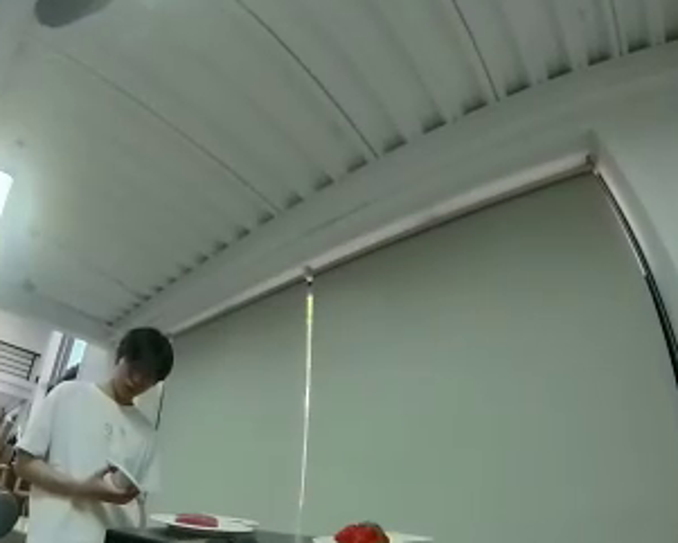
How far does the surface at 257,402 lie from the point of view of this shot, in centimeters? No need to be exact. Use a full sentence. Relative to the camera, the surface at 257,402 sits at a depth of 201 cm.
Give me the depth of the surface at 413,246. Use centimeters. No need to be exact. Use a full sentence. The range from the camera to the surface at 413,246 is 199 cm.
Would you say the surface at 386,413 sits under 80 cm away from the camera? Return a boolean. False
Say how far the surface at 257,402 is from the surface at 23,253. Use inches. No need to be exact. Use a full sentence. The segment joining the surface at 257,402 and the surface at 23,253 has a length of 97 in.
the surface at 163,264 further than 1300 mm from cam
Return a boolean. True
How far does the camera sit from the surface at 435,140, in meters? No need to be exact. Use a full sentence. Measured from the camera, the surface at 435,140 is 1.88 m away.
